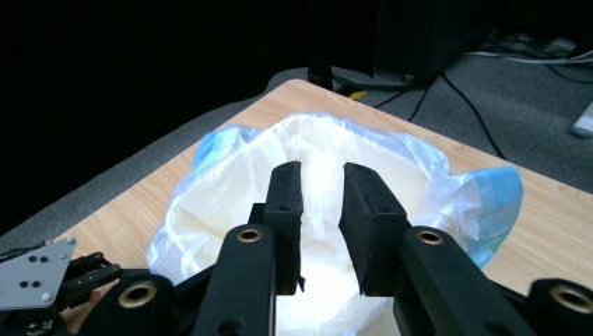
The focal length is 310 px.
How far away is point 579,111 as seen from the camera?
50.16 inches

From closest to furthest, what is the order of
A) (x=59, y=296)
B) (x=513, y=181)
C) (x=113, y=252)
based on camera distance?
(x=513, y=181), (x=59, y=296), (x=113, y=252)

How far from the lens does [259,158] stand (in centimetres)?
26.8

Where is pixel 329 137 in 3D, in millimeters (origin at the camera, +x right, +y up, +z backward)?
(29, 26, -266)

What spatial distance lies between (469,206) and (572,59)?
6.154ft

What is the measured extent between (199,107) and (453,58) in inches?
52.08

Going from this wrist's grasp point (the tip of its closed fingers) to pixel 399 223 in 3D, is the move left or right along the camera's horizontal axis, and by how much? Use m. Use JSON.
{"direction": "right", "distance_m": 0.017}

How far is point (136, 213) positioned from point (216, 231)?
0.779 feet

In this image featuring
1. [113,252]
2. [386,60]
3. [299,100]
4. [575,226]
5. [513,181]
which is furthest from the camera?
[386,60]

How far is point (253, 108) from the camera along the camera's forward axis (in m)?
0.546

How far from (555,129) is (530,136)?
0.366 feet

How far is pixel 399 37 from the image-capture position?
1.406 metres

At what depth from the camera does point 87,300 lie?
0.322 meters

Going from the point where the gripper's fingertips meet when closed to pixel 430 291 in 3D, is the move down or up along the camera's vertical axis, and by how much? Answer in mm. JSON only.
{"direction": "down", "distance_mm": 17}

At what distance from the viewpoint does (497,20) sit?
1704 mm

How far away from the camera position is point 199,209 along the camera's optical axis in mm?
242

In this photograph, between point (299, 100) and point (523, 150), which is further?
point (523, 150)

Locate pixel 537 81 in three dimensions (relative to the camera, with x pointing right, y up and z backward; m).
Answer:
(1.157, 0.410, -1.443)

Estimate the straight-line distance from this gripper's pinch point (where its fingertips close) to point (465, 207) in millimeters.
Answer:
116

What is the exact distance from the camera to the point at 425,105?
1450 millimetres

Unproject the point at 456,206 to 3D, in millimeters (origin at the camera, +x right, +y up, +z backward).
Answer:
(96, -23, -182)

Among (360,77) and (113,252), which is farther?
(360,77)

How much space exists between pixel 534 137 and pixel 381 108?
0.632 m

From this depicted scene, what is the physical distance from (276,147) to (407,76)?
143.8 centimetres

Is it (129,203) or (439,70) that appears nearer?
(129,203)

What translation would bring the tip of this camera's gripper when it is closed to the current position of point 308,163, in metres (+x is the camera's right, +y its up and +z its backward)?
(0.003, 0.011, -0.182)

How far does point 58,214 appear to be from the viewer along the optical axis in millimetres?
1049
